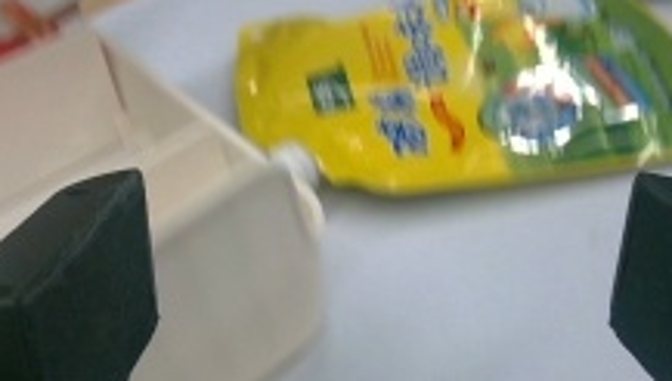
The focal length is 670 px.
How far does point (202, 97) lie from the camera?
0.359m

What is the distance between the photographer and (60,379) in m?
0.075

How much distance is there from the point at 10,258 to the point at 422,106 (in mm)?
246

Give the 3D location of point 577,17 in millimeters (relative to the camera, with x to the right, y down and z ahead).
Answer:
(113, -80, 319)

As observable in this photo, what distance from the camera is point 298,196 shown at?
0.183 m

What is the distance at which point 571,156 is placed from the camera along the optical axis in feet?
0.889

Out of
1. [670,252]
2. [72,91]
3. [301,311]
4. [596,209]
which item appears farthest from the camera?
[72,91]

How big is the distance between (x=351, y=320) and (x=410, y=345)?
2.4 cm

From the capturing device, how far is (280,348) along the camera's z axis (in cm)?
21.4

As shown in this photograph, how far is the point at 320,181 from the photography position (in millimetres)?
297

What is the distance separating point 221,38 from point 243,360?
0.248m

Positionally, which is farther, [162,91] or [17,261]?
[162,91]

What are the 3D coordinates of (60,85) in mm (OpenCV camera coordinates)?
(-119, -45, 295)

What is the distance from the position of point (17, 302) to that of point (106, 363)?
0.021 meters

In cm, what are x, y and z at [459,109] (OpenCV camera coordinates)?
(5.5, -3.5, 30.3)

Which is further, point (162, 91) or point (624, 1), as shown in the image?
point (624, 1)

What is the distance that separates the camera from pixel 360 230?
27.2 centimetres

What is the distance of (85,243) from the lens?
0.083 m

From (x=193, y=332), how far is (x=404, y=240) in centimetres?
11.0

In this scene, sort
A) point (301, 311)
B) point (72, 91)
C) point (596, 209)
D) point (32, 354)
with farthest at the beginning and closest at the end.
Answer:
point (72, 91) > point (596, 209) > point (301, 311) > point (32, 354)

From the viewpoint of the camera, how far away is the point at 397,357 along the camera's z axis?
224mm

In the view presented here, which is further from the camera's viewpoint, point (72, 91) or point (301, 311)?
point (72, 91)

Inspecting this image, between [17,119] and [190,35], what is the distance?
0.477ft
